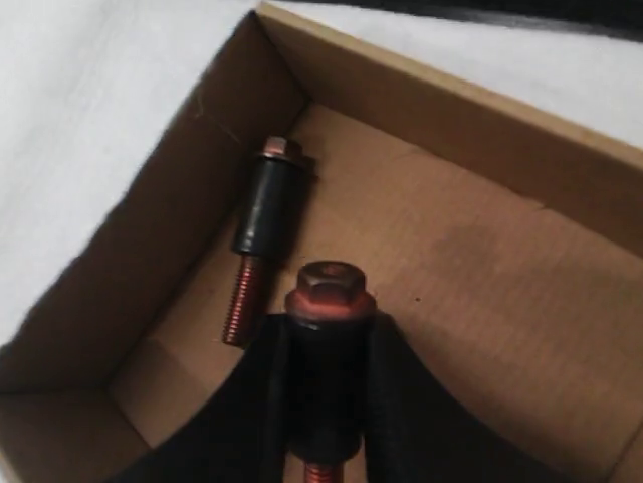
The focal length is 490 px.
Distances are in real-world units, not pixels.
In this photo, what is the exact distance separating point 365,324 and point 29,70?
0.244 metres

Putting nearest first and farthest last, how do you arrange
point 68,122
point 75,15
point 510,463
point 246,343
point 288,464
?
point 510,463 → point 288,464 → point 246,343 → point 68,122 → point 75,15

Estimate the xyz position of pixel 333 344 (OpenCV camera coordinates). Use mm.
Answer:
(1, 25, 102)

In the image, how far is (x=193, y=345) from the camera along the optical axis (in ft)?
0.569

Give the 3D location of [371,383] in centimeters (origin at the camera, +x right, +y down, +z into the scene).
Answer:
(0.8, 3.2, 9.9)

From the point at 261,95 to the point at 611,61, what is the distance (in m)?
0.113

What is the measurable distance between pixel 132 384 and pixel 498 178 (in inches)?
5.64

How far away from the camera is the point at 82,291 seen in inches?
6.03

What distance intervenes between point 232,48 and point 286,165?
4.4 centimetres

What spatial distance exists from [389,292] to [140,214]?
0.270 feet

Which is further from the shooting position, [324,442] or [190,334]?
[190,334]

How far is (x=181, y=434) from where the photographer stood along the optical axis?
7.9cm

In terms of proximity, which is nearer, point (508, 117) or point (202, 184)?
point (508, 117)

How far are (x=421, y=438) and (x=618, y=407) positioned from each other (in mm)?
84

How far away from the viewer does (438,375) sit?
0.150m

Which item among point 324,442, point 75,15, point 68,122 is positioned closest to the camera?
point 324,442

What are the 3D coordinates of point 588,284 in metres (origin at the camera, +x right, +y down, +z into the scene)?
(0.074, 0.018, 0.144)

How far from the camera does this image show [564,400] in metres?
0.135

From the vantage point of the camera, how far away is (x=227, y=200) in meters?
0.182

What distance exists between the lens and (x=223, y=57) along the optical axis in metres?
0.153

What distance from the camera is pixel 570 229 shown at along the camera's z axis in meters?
0.149

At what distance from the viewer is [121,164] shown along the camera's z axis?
8.39 inches

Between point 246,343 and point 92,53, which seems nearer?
point 246,343
